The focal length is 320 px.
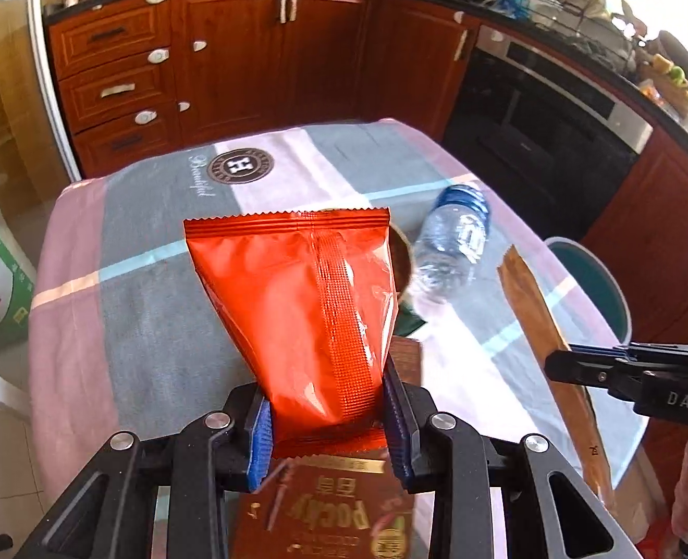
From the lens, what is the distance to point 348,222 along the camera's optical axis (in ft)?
0.398

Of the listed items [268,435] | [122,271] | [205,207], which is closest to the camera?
[268,435]

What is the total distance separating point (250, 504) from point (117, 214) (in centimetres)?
31.5

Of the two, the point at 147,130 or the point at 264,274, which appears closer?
the point at 264,274

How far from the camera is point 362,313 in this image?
0.340 feet

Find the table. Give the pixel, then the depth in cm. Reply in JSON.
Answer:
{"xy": [139, 277], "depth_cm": 24.2}

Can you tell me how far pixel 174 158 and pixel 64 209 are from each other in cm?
16.3

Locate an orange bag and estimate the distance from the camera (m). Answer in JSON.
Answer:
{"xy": [306, 309], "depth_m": 0.099}

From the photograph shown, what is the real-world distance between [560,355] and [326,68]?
1333mm

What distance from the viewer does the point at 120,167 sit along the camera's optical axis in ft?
3.074

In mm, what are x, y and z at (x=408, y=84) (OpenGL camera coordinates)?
(258, 750, -1052)

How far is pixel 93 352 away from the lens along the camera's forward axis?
19.1cm

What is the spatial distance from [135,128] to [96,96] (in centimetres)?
20.9

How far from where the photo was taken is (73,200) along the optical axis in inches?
11.29

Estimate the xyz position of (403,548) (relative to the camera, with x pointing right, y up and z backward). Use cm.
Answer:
(3.7, -15.5, -13.4)

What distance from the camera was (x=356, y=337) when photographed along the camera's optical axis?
0.100m

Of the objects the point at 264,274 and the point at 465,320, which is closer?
the point at 264,274

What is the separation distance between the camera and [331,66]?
43.77 inches

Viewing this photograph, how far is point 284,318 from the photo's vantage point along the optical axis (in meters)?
0.097
